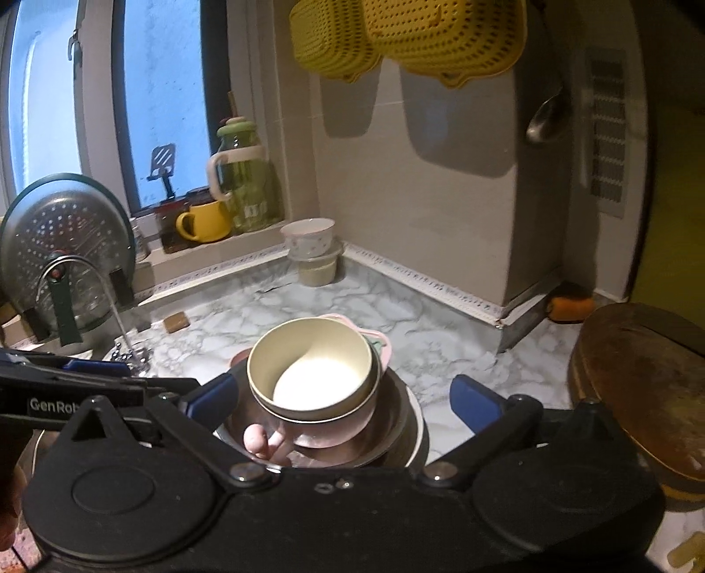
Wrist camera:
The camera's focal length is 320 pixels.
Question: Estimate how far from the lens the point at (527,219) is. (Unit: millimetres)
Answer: approximately 390 mm

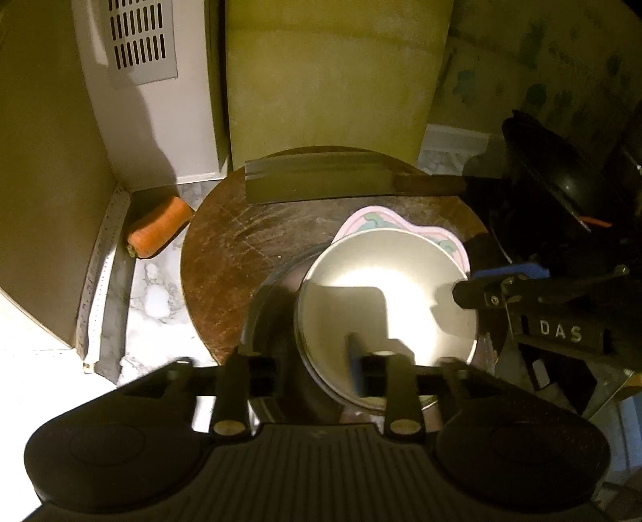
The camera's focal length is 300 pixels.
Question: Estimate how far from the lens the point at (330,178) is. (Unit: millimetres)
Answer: approximately 368 mm

